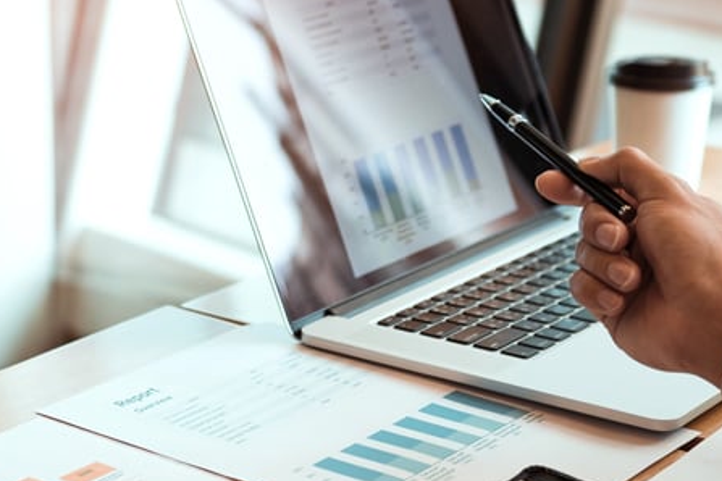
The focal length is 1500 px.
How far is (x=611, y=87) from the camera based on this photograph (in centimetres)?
139

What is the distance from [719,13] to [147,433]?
8.47 ft

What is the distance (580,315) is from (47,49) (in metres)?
1.24

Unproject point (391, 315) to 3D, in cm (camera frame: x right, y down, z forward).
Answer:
(2, 5, 110)

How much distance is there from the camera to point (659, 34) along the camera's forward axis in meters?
3.28

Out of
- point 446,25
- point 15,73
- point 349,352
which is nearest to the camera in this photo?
point 349,352

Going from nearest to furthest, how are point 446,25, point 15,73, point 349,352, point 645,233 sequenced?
point 645,233
point 349,352
point 446,25
point 15,73

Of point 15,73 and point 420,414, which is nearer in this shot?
point 420,414

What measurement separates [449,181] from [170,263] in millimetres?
1228

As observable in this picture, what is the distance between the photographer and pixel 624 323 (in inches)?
35.6

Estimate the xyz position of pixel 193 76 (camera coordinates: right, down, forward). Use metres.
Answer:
(-0.26, -0.26, 2.35)

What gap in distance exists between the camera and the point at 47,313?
2.30m

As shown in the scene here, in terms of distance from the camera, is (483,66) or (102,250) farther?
(102,250)

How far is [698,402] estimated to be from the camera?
0.94 metres

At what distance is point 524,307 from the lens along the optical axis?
3.67 feet

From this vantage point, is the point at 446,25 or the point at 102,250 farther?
the point at 102,250

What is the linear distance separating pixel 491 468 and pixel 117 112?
1.51 m

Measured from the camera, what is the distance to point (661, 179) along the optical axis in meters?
0.91

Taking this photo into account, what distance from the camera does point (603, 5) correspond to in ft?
9.57

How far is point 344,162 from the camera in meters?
1.15

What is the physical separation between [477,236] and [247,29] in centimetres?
27

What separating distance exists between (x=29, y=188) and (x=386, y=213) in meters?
1.13

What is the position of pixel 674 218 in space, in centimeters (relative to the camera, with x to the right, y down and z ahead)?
(19, -1, 88)
